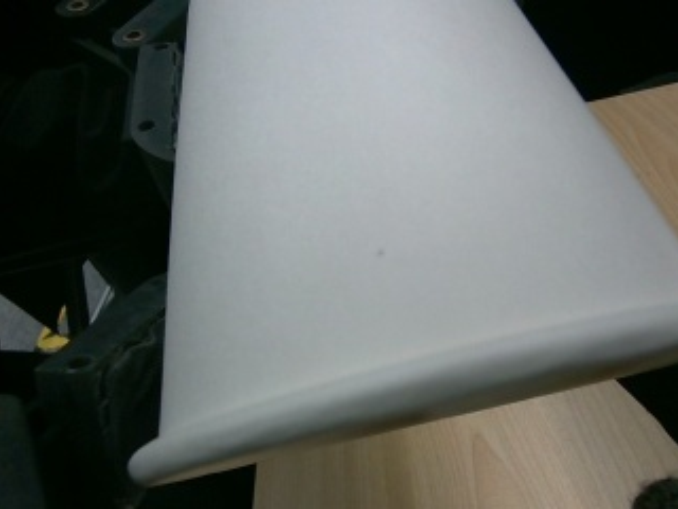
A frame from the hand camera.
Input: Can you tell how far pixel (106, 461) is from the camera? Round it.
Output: 0.06 m, roughly.
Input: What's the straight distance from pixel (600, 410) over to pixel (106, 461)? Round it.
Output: Estimated: 0.26 m.
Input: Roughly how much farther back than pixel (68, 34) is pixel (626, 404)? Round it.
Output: By about 0.12 m.
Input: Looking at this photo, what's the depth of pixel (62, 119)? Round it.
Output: Roughly 0.31 m.
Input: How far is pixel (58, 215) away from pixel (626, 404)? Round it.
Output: About 0.41 m apart.
